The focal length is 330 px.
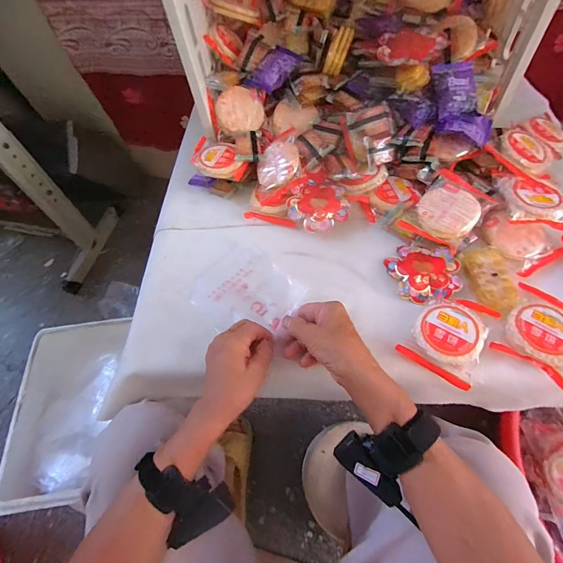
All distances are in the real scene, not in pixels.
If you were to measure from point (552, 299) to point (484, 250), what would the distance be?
98mm

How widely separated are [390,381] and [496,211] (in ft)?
1.080

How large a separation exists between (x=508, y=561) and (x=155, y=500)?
0.300m

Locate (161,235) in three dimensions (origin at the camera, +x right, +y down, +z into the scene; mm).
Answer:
(-198, -76, 540)

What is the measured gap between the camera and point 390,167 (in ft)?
1.740

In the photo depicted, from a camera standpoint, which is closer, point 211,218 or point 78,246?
point 211,218

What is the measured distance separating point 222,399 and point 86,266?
3.013 ft

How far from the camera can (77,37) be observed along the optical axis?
2.634 feet

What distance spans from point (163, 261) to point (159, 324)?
0.357ft

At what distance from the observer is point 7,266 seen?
1073 mm

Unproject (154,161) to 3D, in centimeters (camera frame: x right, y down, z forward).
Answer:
(-42.3, -40.0, 108.6)

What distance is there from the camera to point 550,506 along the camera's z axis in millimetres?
569

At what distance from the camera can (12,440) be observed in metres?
0.618

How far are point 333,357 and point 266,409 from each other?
584 millimetres

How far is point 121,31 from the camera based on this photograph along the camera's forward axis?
2.544 feet

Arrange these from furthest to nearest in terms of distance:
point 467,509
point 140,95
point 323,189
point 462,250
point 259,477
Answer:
point 140,95 → point 259,477 → point 323,189 → point 462,250 → point 467,509

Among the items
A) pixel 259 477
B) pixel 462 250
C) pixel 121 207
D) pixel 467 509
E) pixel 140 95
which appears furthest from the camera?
pixel 121 207

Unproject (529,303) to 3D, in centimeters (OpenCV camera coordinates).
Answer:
(30.6, 2.7, 40.2)

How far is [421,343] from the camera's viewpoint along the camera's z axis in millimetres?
393

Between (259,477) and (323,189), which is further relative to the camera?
(259,477)

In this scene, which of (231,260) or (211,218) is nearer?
(231,260)

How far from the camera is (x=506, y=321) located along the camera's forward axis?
398 millimetres

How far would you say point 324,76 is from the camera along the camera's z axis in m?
0.519
